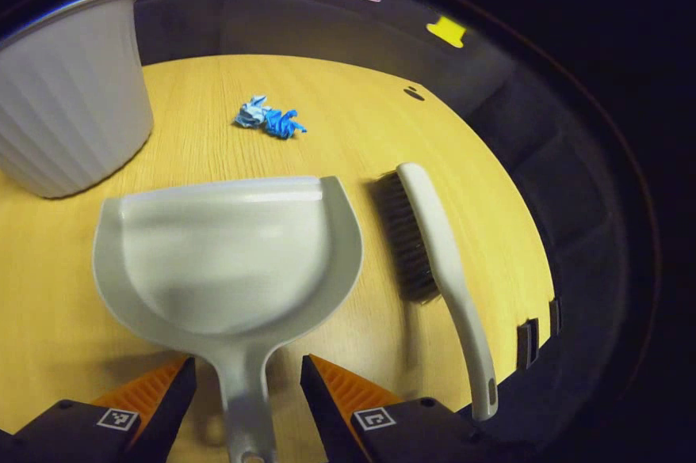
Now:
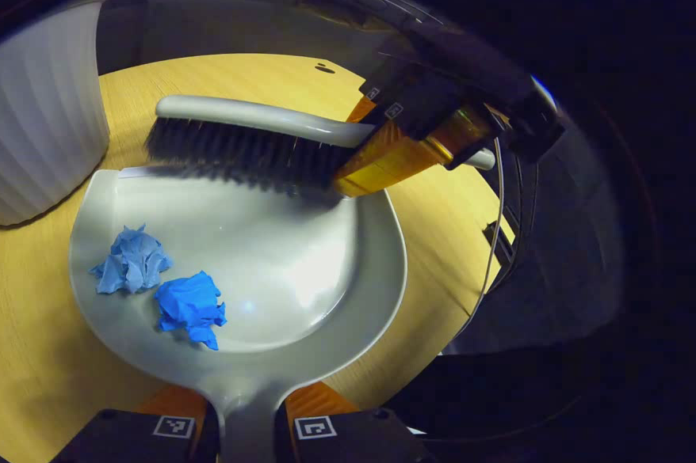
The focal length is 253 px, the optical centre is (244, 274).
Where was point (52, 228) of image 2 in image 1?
[90, 204]
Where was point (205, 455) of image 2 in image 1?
on the gripper
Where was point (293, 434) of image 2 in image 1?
on the gripper
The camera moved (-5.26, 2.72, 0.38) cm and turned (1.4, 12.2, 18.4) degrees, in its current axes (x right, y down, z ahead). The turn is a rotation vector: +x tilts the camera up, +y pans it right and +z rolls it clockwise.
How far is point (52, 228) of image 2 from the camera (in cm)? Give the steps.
In image 1: (90, 204)
Lens distortion: too large to triangulate
Estimated depth ≈ 17.2 cm
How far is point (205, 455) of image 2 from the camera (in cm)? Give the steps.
In image 1: it moves with the camera, so can't triangulate
Estimated depth ≈ 6.4 cm
